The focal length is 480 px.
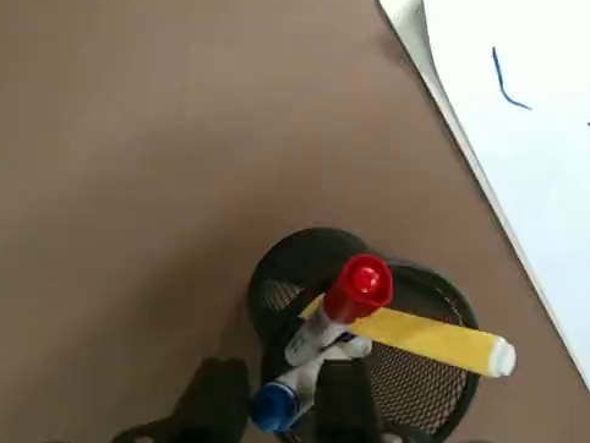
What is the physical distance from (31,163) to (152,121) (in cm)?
6.1

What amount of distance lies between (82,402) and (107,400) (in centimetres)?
1.2

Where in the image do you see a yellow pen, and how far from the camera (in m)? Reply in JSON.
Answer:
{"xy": [436, 339], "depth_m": 0.180}

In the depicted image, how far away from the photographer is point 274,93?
25.0 cm

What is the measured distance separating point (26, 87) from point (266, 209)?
12.8 cm

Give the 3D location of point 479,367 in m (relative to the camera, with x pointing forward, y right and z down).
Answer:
(0.167, 0.067, 0.053)

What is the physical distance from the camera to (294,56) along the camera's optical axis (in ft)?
0.82

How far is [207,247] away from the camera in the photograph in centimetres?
25.6

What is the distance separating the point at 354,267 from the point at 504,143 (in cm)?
18.3

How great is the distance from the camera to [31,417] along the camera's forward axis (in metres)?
0.25

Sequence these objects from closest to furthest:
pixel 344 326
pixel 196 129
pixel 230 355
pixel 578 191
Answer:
pixel 344 326
pixel 196 129
pixel 230 355
pixel 578 191

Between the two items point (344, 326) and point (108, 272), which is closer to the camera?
point (344, 326)

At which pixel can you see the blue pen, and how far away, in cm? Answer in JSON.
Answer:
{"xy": [278, 404], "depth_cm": 15.1}

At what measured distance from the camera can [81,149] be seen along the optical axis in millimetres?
237

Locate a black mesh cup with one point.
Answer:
(413, 393)

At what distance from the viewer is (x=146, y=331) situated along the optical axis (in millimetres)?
256

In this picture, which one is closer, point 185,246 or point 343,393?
point 343,393

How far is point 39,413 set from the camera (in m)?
0.25

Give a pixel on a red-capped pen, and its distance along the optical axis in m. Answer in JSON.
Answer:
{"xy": [348, 295], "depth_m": 0.140}

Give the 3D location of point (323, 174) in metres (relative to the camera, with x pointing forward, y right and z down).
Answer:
(0.262, 0.016, -0.026)

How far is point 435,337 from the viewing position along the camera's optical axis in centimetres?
18.1
